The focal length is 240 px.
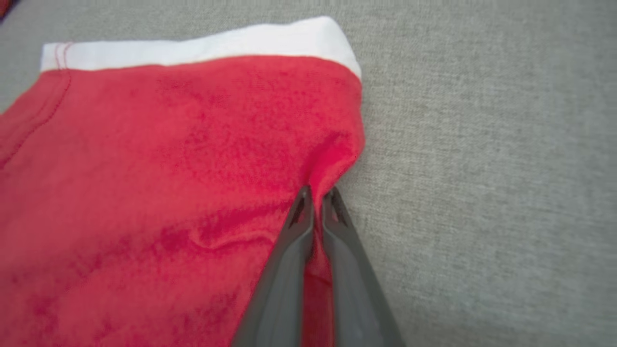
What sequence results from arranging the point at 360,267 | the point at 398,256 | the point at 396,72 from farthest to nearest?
the point at 396,72
the point at 398,256
the point at 360,267

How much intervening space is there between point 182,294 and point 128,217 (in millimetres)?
44

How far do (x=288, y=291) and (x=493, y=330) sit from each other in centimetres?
7.3

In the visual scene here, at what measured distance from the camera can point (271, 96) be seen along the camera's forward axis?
0.10 meters

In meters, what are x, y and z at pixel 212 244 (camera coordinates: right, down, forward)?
(-0.040, 0.030, 0.099)

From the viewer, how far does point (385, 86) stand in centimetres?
10.9

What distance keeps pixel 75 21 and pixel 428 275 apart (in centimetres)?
30.4

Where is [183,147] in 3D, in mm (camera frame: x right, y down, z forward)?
(-59, -12, 112)

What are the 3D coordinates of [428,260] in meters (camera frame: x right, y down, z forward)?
(0.044, 0.032, 0.086)

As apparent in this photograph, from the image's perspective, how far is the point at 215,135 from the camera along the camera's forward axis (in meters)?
0.11

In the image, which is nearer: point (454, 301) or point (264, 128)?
point (454, 301)

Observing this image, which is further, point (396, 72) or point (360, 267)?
point (396, 72)

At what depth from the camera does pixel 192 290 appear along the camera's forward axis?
0.09m

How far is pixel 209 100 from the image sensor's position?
4.32 inches

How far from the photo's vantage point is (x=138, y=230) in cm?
10.3

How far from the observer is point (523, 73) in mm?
100

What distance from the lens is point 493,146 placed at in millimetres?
93

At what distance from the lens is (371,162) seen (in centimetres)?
10.0

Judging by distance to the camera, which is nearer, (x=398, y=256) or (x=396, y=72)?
(x=398, y=256)

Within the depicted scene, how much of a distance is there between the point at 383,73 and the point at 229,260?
10.7 centimetres

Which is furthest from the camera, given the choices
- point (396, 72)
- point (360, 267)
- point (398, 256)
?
point (396, 72)

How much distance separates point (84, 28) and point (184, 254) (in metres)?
0.21

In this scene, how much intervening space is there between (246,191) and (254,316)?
5.6 cm
